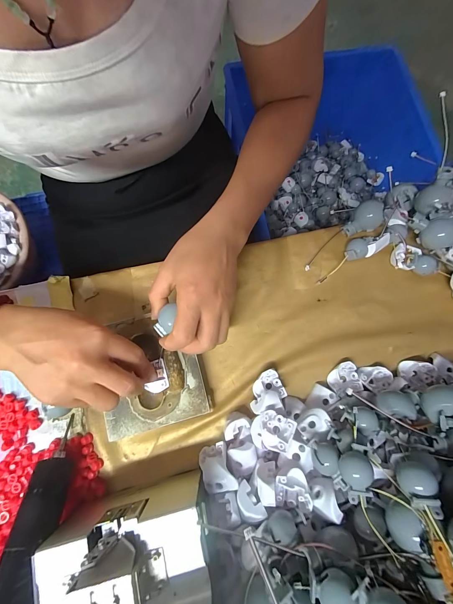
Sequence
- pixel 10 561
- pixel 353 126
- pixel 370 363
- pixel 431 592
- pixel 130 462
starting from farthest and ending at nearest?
1. pixel 353 126
2. pixel 370 363
3. pixel 130 462
4. pixel 10 561
5. pixel 431 592

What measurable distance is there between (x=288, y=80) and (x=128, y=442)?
408 mm

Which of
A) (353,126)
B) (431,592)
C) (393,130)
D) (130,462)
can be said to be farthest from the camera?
(353,126)

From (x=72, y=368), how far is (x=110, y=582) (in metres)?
0.142

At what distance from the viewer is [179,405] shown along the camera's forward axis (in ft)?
0.889

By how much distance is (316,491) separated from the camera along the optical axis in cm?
23.4

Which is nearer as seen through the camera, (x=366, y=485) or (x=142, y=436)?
(x=366, y=485)

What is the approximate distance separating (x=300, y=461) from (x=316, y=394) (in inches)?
2.87

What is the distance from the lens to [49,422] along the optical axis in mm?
285

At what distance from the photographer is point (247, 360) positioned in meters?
0.307

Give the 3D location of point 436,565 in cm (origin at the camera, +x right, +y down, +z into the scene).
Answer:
(13.4, 16.8, 17.0)

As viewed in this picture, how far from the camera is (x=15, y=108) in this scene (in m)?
0.186

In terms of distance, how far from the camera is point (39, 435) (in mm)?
283

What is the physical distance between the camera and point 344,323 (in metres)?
0.316

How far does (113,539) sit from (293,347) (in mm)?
234

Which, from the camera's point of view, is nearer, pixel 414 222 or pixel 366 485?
pixel 366 485

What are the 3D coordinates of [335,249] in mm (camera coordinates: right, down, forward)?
(140, -68, 343)

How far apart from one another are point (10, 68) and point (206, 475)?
34.3cm

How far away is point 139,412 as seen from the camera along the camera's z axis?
0.267 metres

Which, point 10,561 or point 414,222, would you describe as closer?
point 10,561

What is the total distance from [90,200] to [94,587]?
0.386 metres

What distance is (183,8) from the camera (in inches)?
7.02

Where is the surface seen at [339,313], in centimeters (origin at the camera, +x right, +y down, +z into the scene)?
(13.5, 1.3, 31.9)
